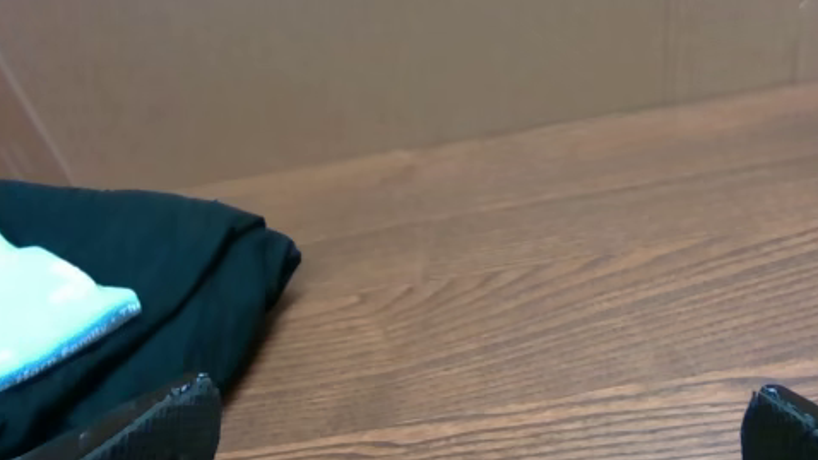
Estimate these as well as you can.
To back off from the light-blue garment near (26, 310), should the gripper slide right or left? Answer: Right.
Determine whether the black cloth near (182, 248) must move left or right to become horizontally centred in the image. Answer: Right.
